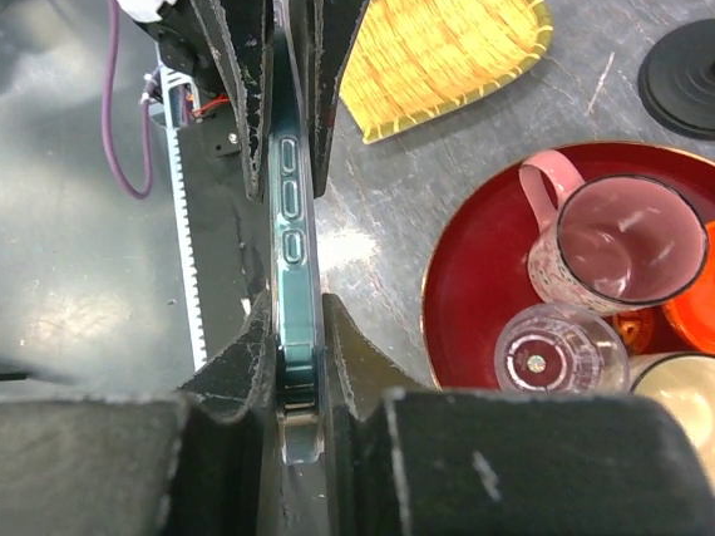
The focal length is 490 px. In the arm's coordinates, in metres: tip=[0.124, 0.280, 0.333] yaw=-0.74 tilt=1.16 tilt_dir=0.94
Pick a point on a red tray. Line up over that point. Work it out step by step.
Red tray: pixel (477, 278)
Where the gripper would land: (305, 304)
Offset right in the picture: about 0.080 m
Offset up in the picture: about 0.065 m
Picture right, in the arm's axes = (cos(yaw), sin(yaw)) = (cos(-0.74), sin(-0.74)) = (0.738, -0.674)
Picture up, in the arm's axes = (-sin(yaw), cos(yaw)) = (0.674, 0.738)
Move = offset right * picture right + offset up * picture up = 0.080 * (0.738, -0.674) + 0.065 * (0.674, 0.738) = (0.103, -0.006) m
New position = tip + move = (0.124, 0.280) + (0.103, -0.006) = (0.227, 0.274) m
Distance to move = sqrt(0.103^2 + (-0.006)^2) = 0.103 m
Lined up to begin with (within 0.02 m)? 0.103 >= 0.02, so no
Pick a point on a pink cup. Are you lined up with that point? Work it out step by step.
Pink cup: pixel (621, 246)
Where the gripper would land: (305, 304)
Offset right in the picture: about 0.196 m
Offset up in the picture: about 0.081 m
Picture right, in the arm's axes = (cos(yaw), sin(yaw)) = (cos(-0.74), sin(-0.74)) = (0.738, -0.674)
Picture up, in the arm's axes = (-sin(yaw), cos(yaw)) = (0.674, 0.738)
Move = offset right * picture right + offset up * picture up = 0.196 * (0.738, -0.674) + 0.081 * (0.674, 0.738) = (0.199, -0.072) m
New position = tip + move = (0.124, 0.280) + (0.199, -0.072) = (0.323, 0.208) m
Distance to move = sqrt(0.199^2 + (-0.072)^2) = 0.212 m
Lined up (within 0.02 m)? 0.212 >= 0.02, so no
